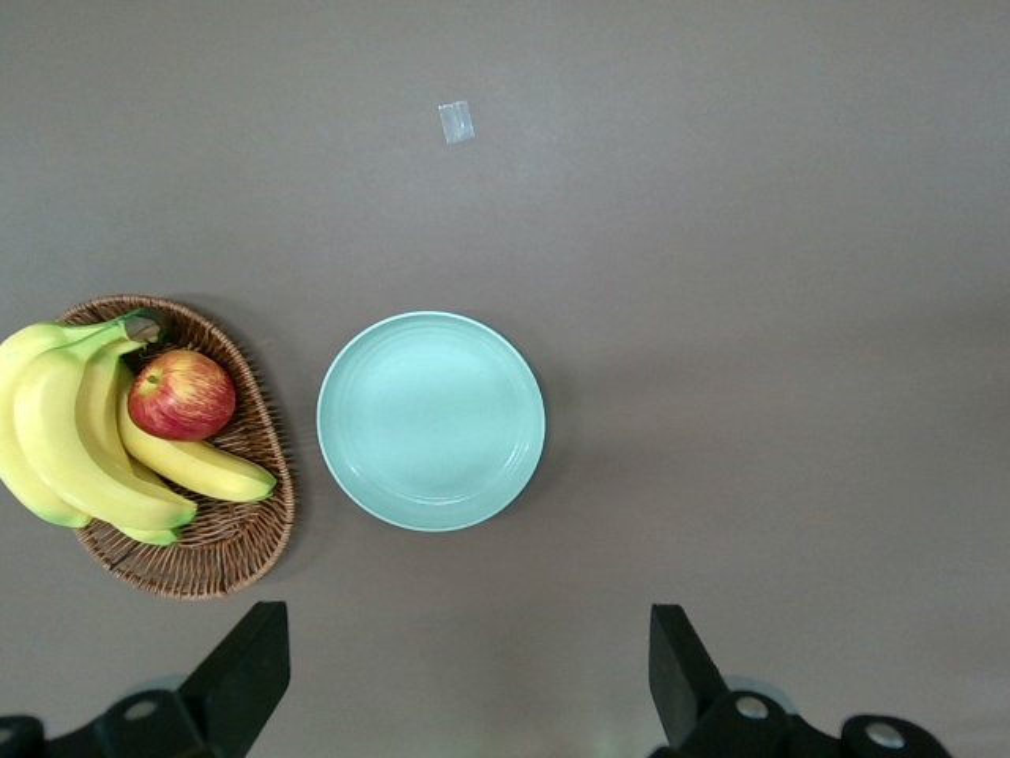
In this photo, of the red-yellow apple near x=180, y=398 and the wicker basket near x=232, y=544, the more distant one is the wicker basket.
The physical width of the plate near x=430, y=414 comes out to 0.198 m.
